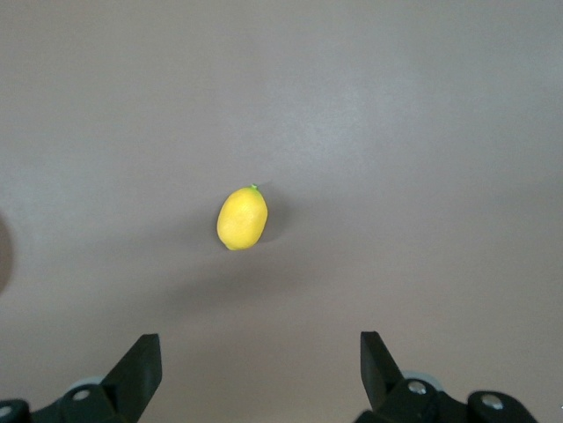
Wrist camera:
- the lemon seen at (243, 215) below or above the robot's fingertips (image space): Above
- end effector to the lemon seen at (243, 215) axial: 27.9 centimeters
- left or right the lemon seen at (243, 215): Left
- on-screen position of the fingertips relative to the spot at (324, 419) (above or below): Above
